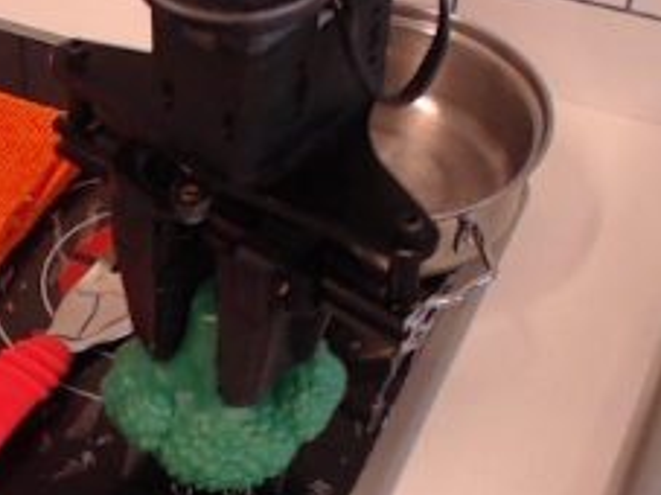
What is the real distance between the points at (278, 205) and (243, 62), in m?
0.034
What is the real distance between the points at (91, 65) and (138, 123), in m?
0.022
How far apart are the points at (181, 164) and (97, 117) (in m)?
0.045
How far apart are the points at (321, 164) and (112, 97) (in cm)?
5.0
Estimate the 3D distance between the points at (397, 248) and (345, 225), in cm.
1.2
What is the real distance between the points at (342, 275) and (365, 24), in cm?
5.2
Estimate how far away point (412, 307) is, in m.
0.362
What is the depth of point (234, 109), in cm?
35.2
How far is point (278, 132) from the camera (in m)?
0.360
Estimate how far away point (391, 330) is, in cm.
36.5
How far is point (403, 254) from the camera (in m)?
0.349
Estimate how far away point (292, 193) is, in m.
0.361
